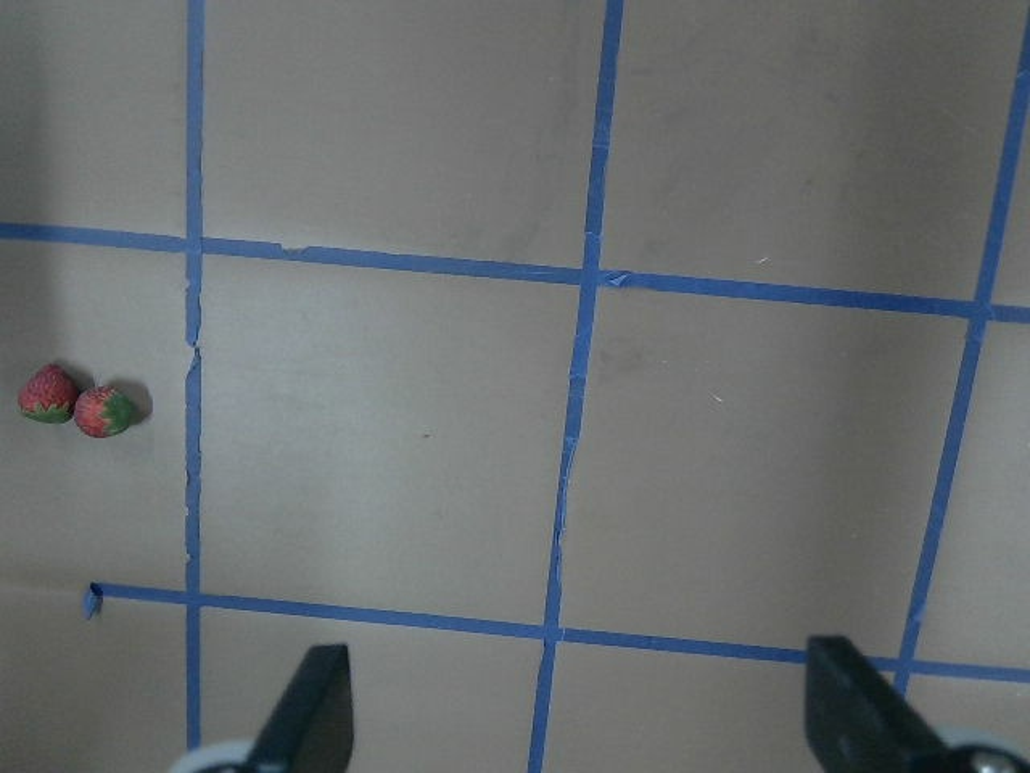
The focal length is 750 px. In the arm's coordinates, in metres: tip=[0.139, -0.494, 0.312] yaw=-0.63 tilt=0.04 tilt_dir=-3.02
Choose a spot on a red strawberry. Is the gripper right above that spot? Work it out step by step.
Red strawberry: at (49, 395)
Going straight down, the gripper lands at: (557, 412)
Offset right in the picture ≈ -0.311 m
Offset up in the picture ≈ 0.021 m
Picture right, in the arm's axes = (cos(yaw), sin(yaw)) = (cos(-0.63), sin(-0.63)) = (0.808, -0.589)
Picture up, in the arm's axes = (-sin(yaw), cos(yaw)) = (0.589, 0.808)
Move = offset right · picture right + offset up · picture up = -0.311 · (0.808, -0.589) + 0.021 · (0.589, 0.808) = (-0.239, 0.200) m
Target = tip + move = (0.139, -0.494) + (-0.239, 0.200) = (-0.100, -0.294) m
Distance to move = √((-0.239)² + 0.200²) = 0.312 m
Lined up (within 0.02 m)? 0.312 ≥ 0.02, so no
